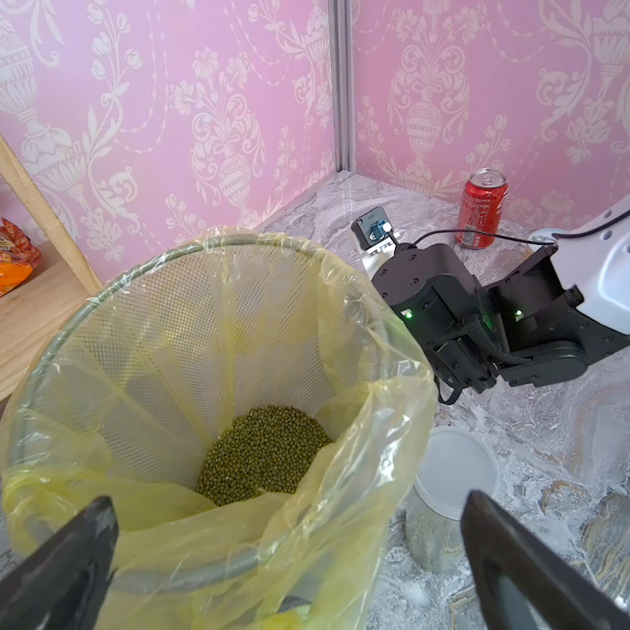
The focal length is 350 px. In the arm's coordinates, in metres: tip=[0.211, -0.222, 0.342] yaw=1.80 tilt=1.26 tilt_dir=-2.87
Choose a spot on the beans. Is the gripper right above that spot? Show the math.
Beans: pixel (262, 455)
Going straight down, the gripper lands at: (319, 583)
Error right in the picture ≈ -0.076 m
Error up in the picture ≈ 0.152 m
Picture right, in the arm's axes = (cos(yaw), sin(yaw)) = (cos(1.80), sin(1.80)) = (-0.227, 0.974)
Picture up, in the arm's axes = (-sin(yaw), cos(yaw)) = (-0.974, -0.227)
Move = error right × picture right + error up × picture up = -0.076 × (-0.227, 0.974) + 0.152 × (-0.974, -0.227) = (-0.131, -0.109) m
New position = tip + move = (0.211, -0.222) + (-0.131, -0.109) = (0.080, -0.331) m
Length of the move = √((-0.131)² + (-0.109)²) = 0.170 m
Lined up (within 0.02 m)? 0.170 ≥ 0.02, so no
